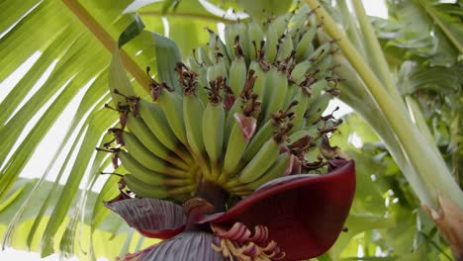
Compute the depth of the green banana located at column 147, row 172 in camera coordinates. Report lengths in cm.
About 120.6 centimeters from the camera.
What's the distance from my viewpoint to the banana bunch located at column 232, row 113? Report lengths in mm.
Looks like 1161 millimeters.
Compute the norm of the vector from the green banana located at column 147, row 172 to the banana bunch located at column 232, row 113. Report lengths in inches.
They're about 6.5 inches apart.
